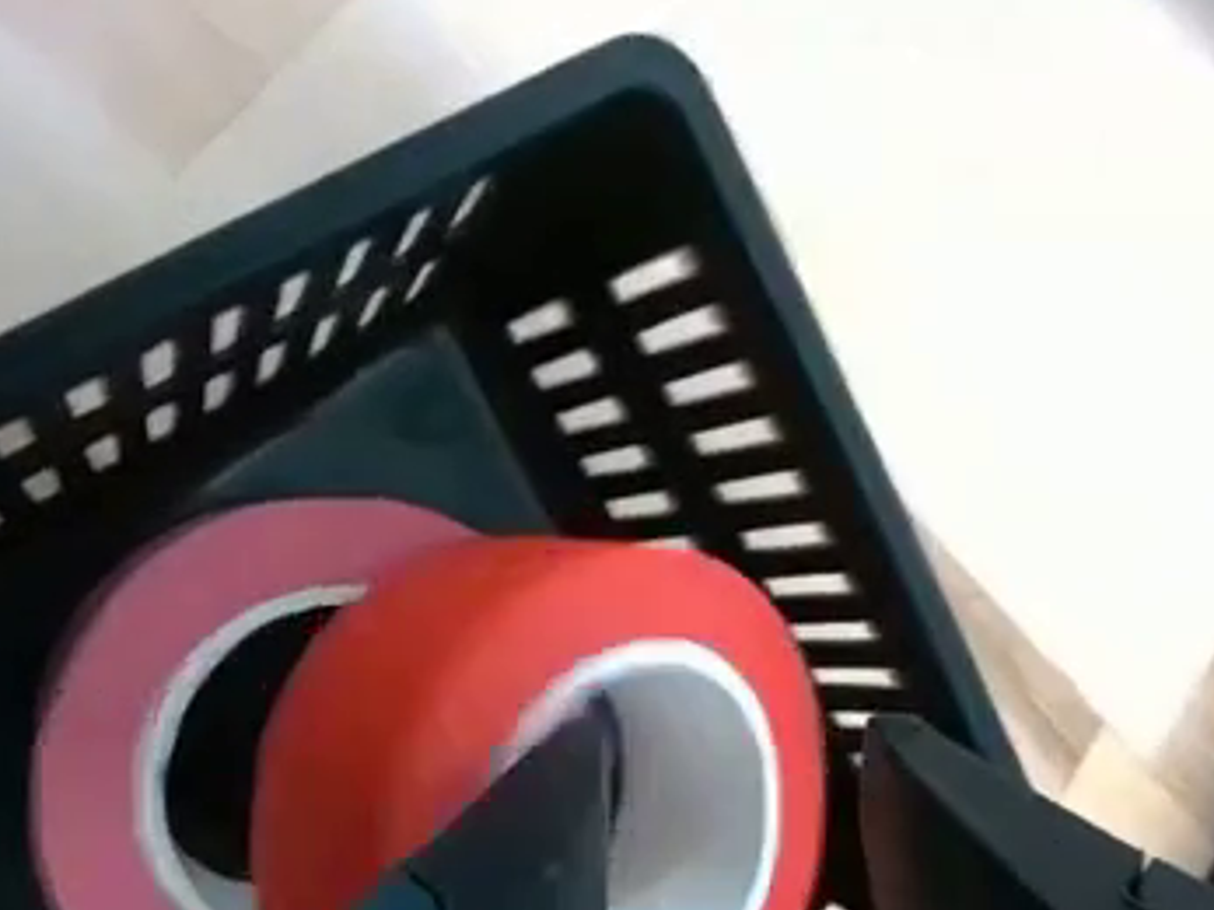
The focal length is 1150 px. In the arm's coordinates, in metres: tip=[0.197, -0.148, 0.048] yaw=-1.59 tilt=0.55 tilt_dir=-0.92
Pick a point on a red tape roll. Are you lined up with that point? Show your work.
Red tape roll: pixel (593, 663)
Where the gripper would land: (699, 762)
Error right in the image ≈ -0.014 m
Error up in the image ≈ 0.012 m
Image right, in the arm's axes = (cos(yaw), sin(yaw)) = (cos(-1.59), sin(-1.59)) = (-0.019, -1.000)
Image up, in the arm's axes = (-sin(yaw), cos(yaw)) = (1.000, -0.019)
Move = error right × image right + error up × image up = -0.014 × (-0.019, -1.000) + 0.012 × (1.000, -0.019) = (0.012, 0.014) m
New position = tip + move = (0.197, -0.148) + (0.012, 0.014) = (0.209, -0.134) m
Length of the move = √(0.012² + 0.014²) = 0.018 m
Lined up (within 0.02 m)? 0.018 < 0.02, so yes
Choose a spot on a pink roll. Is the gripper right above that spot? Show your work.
Pink roll: pixel (152, 785)
Where the gripper would land: (699, 762)
Error right in the image ≈ -0.053 m
Error up in the image ≈ -0.002 m
Image right, in the arm's axes = (cos(yaw), sin(yaw)) = (cos(-1.59), sin(-1.59)) = (-0.019, -1.000)
Image up, in the arm's axes = (-sin(yaw), cos(yaw)) = (1.000, -0.019)
Move = error right × image right + error up × image up = -0.053 × (-0.019, -1.000) + (-0.002) × (1.000, -0.019) = (-0.001, 0.053) m
New position = tip + move = (0.197, -0.148) + (-0.001, 0.053) = (0.196, -0.095) m
Length of the move = √((-0.001)² + 0.053²) = 0.053 m
Lined up (within 0.02 m)? 0.053 ≥ 0.02, so no
